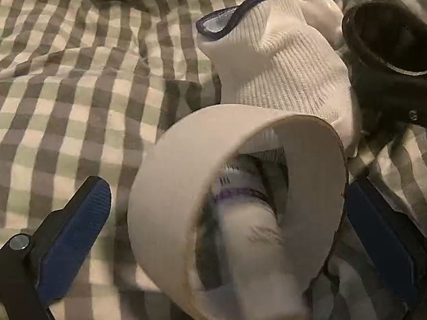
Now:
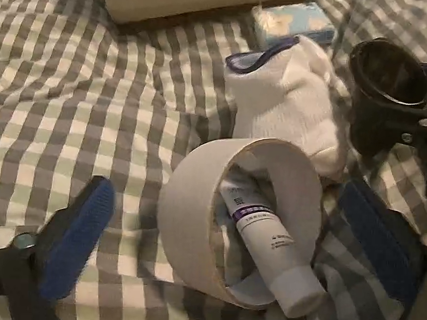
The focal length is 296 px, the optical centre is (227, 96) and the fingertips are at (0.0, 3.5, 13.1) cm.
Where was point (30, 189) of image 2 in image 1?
out of view
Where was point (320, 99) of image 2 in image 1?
[319, 59]
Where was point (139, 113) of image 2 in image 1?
[115, 84]
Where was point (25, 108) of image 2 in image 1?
out of view
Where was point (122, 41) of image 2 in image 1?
[105, 6]
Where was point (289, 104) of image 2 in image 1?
[278, 70]
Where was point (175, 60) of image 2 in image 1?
[162, 22]
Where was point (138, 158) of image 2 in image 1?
[114, 139]
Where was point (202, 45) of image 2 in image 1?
[193, 3]
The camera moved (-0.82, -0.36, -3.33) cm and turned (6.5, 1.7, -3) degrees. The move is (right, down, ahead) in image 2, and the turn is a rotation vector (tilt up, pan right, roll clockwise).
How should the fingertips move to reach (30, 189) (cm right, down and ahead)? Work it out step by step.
Match in image 1: out of view, so can't triangulate
Depth ≈ 11.3 cm
Right of the camera ≈ -9.4 cm
Down from the camera ≈ 4.4 cm
Offset = (right, down, depth) - fingertips = (-9.4, 4.4, 11.3) - (0.0, 3.5, 13.1) = (-9.4, 0.9, -1.8) cm
Between the fingers? no
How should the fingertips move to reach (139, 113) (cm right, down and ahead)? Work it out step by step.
Match in image 1: (115, 84)
Lens distortion: small
Without the rotation = (115, 84) rotated by (-6.5, -1.7, 3) degrees = (105, 112)
Disparity in x = 105 - 139 = -34 px
Pixels from centre = 105 - 227 = -122 px
Depth = (focal length × move right - pixels from centre × move ahead) / disparity = (296 × (-0.82) - (-122) × (-3.33)) / (-34) = (-242.72 - 406.26) / (-34) = -648.98 / (-34) = 19.1 cm
Right of the camera ≈ -5.9 cm
Down from the camera ≈ 1.1 cm
Offset = (right, down, depth) - fingertips = (-5.9, 1.1, 19.1) - (0.0, 3.5, 13.1) = (-5.9, -2.4, 6.0) cm
Between the fingers? no
